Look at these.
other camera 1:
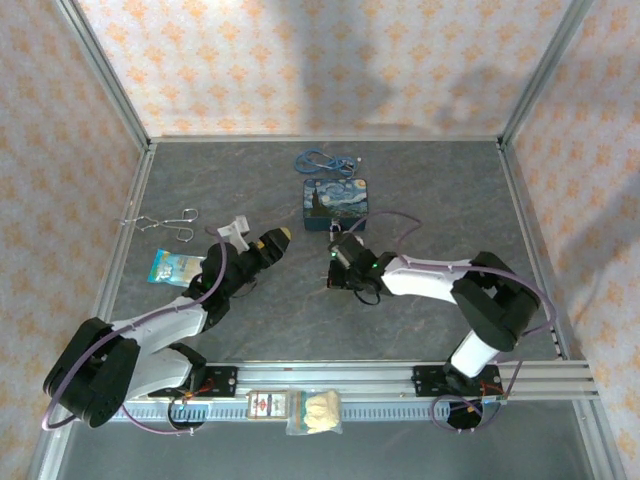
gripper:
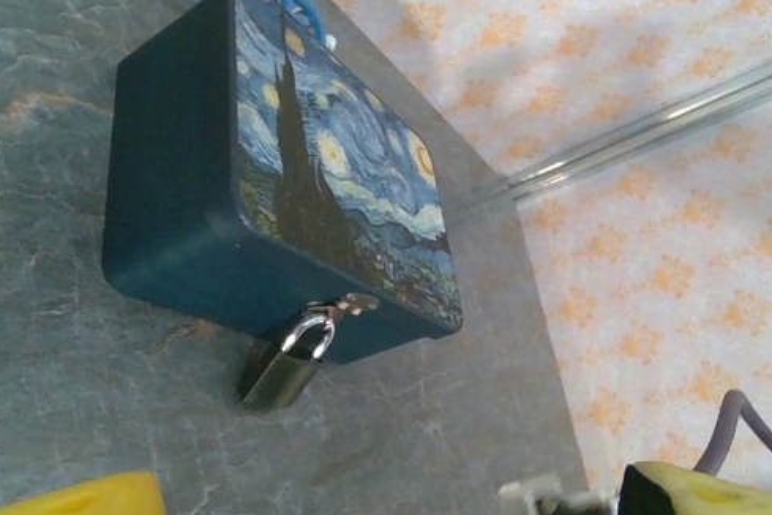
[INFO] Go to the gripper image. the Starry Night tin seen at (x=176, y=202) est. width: 18.2 cm
